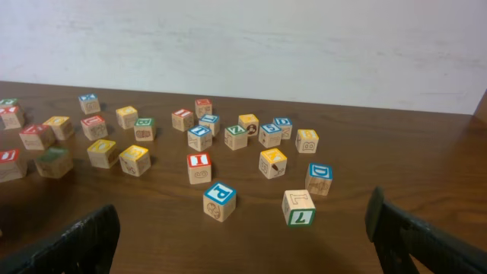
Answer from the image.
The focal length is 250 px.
Before I do anything, I need to know how wide the cube located at (221, 194) is. Answer: 4.0 cm
How far is the cube located at (221, 194) from where the picture was taken? Answer: 29.3 cm
